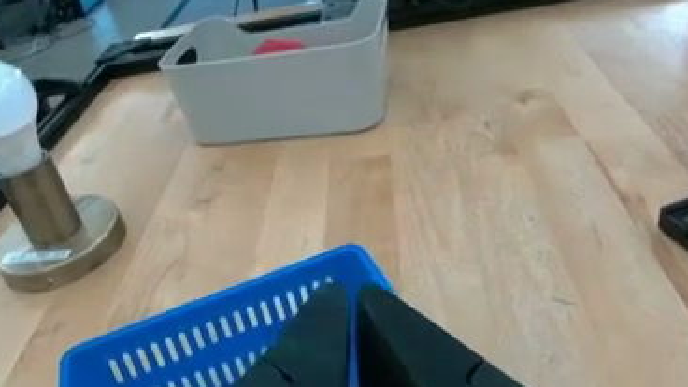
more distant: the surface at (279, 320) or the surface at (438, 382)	surface at (279, 320)
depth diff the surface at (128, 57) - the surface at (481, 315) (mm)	438
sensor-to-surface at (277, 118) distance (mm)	526
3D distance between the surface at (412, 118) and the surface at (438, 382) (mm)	475
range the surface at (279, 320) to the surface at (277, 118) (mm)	256
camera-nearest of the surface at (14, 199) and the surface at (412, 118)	surface at (14, 199)
